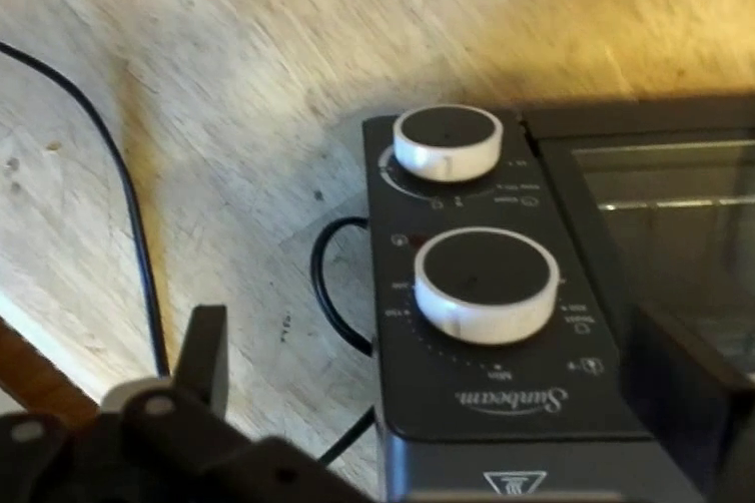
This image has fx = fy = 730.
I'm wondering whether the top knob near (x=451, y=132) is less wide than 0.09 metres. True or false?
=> True.
